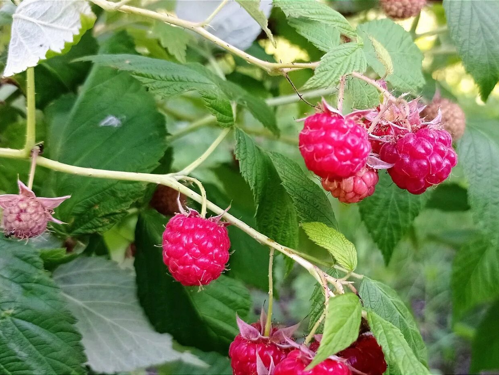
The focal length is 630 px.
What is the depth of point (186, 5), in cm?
27.9
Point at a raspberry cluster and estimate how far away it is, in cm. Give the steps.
Location: (382, 147)
Endpoints: (302, 156), (461, 134)
Span in pixels = sqrt((461 - 302)^2 + (156 - 134)^2) = 161 px
Actual span: about 4.5 cm
Depth = focal length * actual span / span in pixels = 630 * 4.5 / 161 = 17.6 cm
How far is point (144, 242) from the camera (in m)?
0.24
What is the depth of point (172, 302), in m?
0.25
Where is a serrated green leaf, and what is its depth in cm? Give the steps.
Location: (96, 146)
Endpoints: (79, 233), (123, 34)
Span in pixels = sqrt((123 - 79)^2 + (233 - 34)^2) = 204 px
Actual span: about 7.5 cm
Depth = focal length * actual span / span in pixels = 630 * 7.5 / 204 = 23.2 cm
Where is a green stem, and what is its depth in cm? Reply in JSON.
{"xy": [156, 180], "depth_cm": 18.8}
